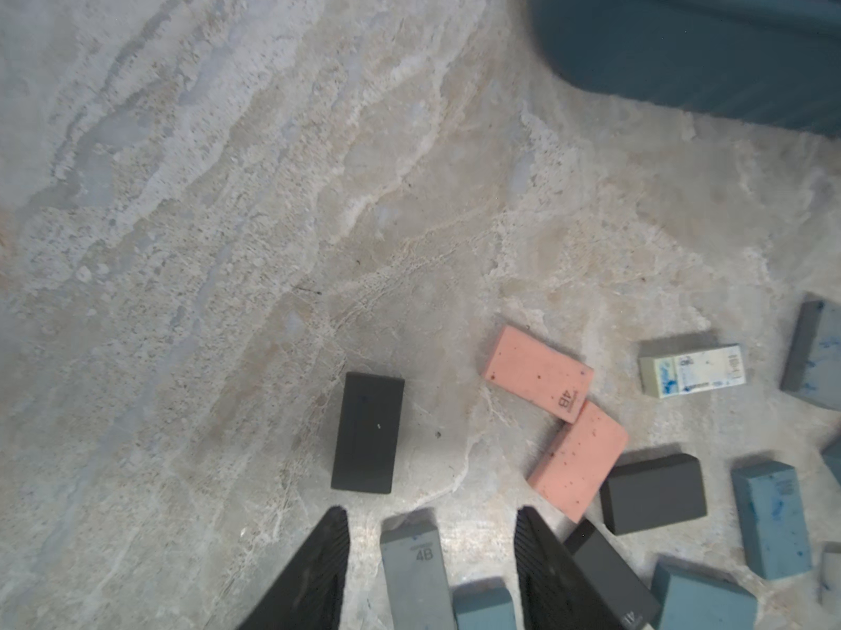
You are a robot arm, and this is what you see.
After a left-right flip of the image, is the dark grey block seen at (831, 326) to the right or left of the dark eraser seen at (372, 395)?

left

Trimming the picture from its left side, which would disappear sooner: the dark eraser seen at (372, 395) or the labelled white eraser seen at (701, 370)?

the dark eraser

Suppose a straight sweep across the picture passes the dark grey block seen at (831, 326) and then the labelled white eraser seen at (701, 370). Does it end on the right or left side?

left

